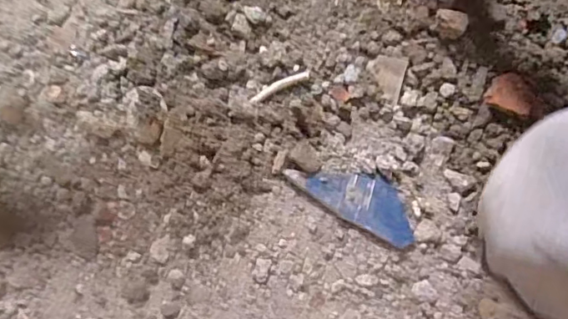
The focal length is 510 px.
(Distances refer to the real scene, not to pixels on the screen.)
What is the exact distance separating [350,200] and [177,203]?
0.181m

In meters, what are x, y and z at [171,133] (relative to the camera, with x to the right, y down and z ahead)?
(-0.116, -0.027, 0.540)

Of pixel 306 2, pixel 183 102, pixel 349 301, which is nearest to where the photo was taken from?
pixel 349 301

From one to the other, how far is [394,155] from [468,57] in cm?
15.4

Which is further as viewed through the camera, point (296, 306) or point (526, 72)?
point (526, 72)

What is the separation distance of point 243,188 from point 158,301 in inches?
5.69

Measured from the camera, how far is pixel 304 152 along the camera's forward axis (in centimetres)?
54.5

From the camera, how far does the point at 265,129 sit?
565mm

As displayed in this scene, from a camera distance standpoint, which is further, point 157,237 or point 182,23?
point 182,23

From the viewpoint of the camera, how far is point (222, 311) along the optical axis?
1.697 ft

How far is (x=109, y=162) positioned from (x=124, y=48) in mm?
142

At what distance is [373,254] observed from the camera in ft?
1.737

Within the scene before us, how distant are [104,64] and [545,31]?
20.73 inches

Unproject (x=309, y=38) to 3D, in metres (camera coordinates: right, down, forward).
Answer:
(0.030, -0.145, 0.623)

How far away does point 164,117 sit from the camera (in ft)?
1.790

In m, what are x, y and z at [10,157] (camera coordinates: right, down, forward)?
(-0.298, -0.002, 0.577)

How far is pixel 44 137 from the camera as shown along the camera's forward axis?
0.583 metres

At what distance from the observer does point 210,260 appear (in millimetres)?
530

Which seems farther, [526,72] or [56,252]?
[526,72]

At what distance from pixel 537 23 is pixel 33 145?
1.971 feet

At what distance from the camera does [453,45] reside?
601mm

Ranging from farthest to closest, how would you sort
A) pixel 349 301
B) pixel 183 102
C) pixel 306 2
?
pixel 306 2 > pixel 183 102 > pixel 349 301

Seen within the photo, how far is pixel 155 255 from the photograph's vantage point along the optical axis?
1.766 feet
